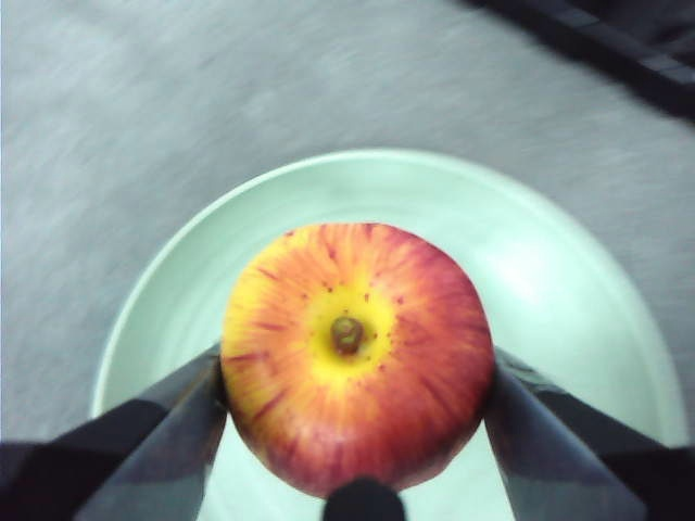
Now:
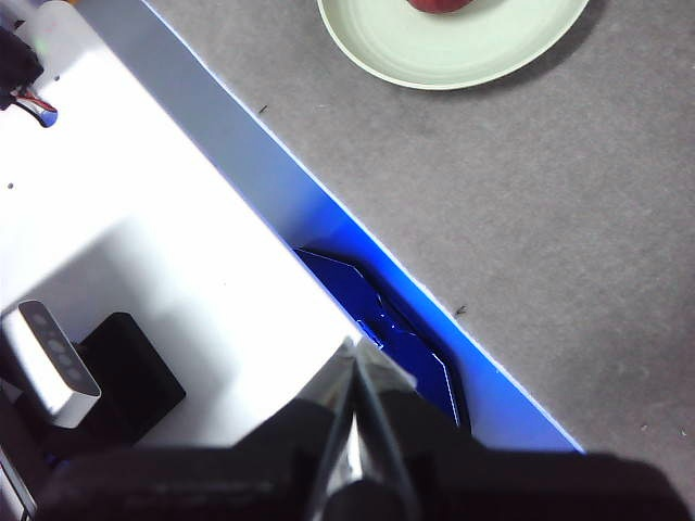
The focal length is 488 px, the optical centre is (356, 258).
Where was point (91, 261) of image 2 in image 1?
out of view
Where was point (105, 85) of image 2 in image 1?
out of view
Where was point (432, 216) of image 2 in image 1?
out of view
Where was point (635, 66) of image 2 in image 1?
out of view
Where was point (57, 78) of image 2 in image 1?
out of view
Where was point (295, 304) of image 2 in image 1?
out of view
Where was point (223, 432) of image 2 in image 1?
out of view
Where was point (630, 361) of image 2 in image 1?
out of view
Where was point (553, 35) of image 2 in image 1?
out of view
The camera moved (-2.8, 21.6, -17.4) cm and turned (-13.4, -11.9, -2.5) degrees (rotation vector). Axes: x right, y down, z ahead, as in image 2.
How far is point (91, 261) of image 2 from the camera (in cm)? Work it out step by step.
Match in image 1: out of view, so can't triangulate
Estimated depth ≈ 39.5 cm
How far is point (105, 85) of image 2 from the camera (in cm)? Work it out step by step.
Match in image 1: out of view, so can't triangulate
Estimated depth ≈ 42.2 cm
